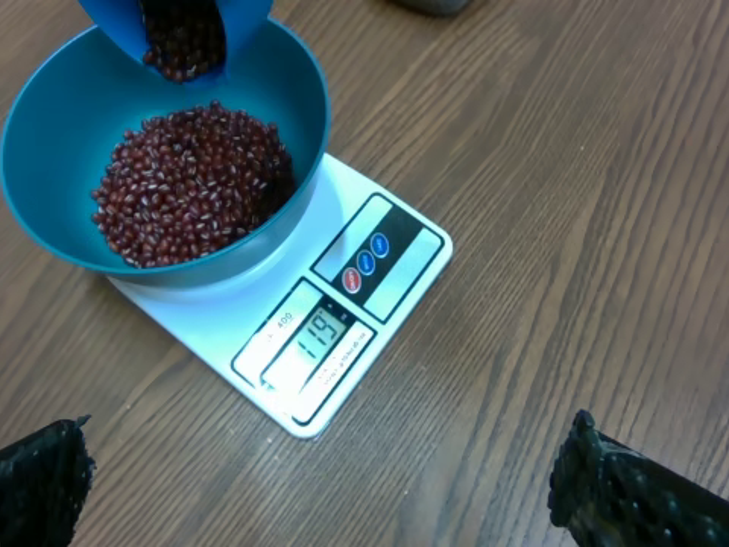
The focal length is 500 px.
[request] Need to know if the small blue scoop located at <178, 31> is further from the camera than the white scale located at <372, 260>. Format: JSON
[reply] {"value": false}
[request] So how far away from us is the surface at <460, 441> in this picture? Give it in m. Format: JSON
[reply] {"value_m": 0.278}
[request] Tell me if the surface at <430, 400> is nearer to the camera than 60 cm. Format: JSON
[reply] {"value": true}
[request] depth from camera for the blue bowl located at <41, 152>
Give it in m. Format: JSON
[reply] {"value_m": 0.255}
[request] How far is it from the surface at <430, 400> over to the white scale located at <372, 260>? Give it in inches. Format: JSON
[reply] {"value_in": 3.5}
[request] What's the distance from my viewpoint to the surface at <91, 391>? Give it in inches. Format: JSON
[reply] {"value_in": 11.2}
